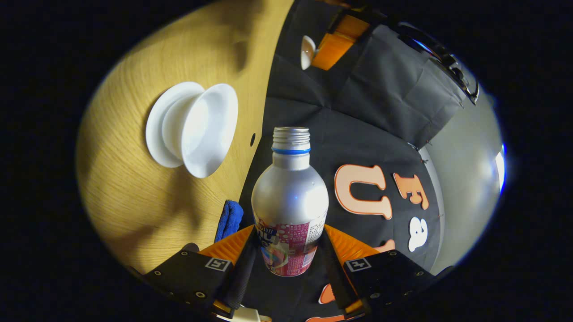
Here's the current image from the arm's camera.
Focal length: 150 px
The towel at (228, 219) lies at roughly 0.292m from the camera.
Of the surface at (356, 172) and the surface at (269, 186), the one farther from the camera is the surface at (356, 172).
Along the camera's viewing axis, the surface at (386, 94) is 0.648m out.
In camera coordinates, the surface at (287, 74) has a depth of 0.611m.
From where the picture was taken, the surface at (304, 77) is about 0.622m away.
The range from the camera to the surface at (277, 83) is 0.651m.
